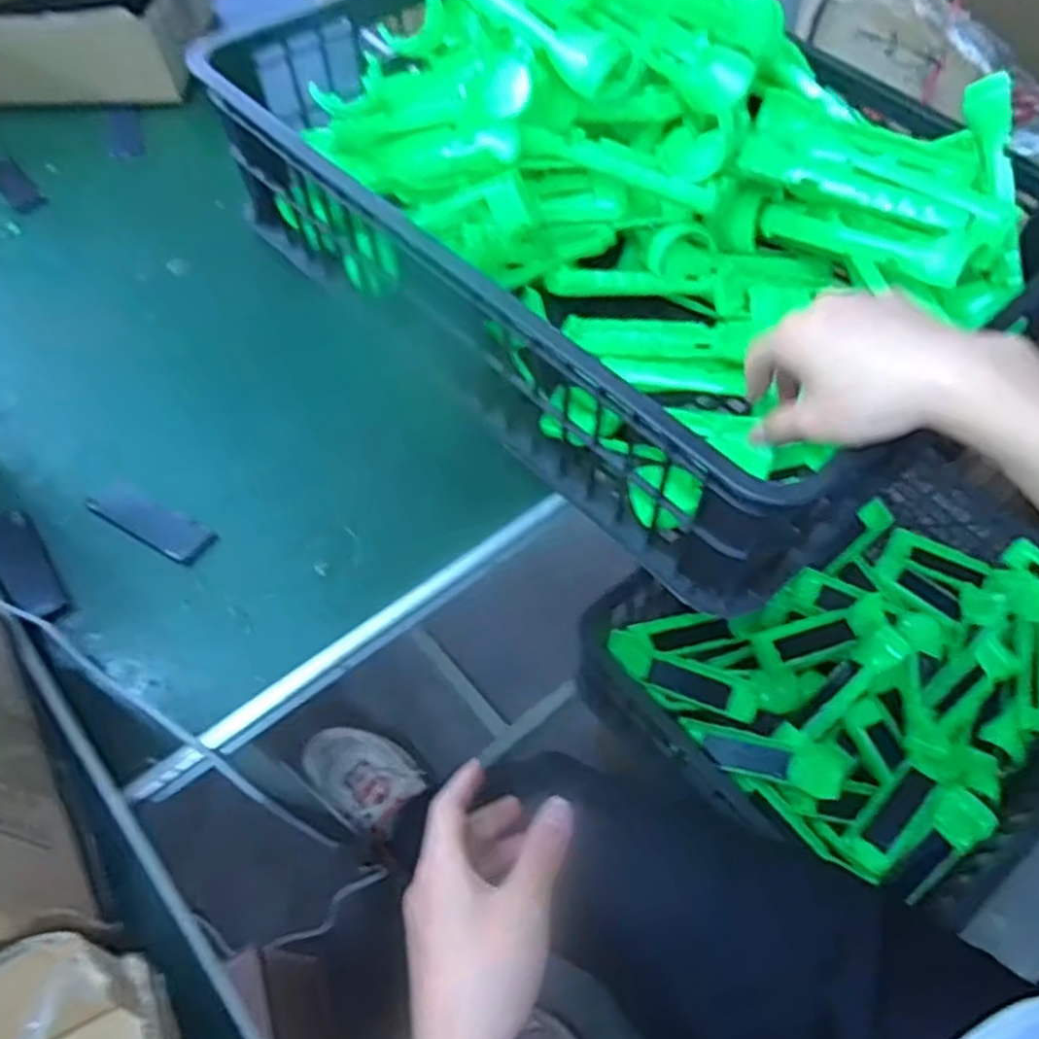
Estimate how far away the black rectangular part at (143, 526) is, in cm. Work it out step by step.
Endpoints: (91, 495), (200, 559)
Actual span ≈ 8.8 cm
Apparent span = √((200 - 91)² + (559 - 495)²) = 126 px
Focal length ≈ 760 px
Depth = focal length × actual span / apparent span = 760 × 8.8 / 126 = 53.1 cm
